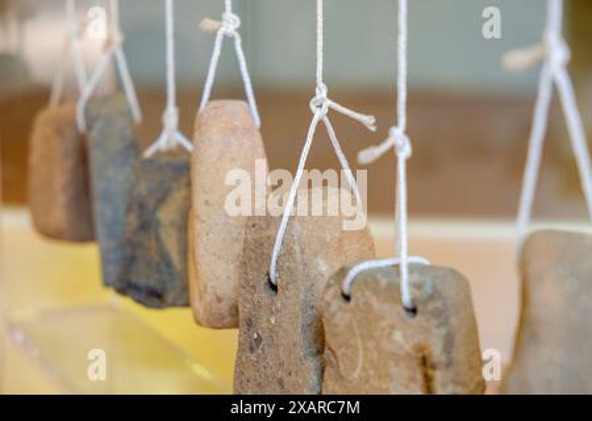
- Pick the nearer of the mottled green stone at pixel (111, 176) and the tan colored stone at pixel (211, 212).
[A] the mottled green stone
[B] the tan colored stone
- B
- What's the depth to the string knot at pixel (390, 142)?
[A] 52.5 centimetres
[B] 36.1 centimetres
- A
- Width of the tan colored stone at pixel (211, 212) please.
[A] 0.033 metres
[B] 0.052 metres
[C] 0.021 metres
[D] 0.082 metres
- A
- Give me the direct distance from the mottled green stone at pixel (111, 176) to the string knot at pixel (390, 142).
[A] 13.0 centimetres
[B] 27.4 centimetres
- B
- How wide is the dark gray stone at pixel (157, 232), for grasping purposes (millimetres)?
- 31 millimetres
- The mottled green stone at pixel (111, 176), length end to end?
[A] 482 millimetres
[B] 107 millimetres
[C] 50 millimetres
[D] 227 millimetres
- B
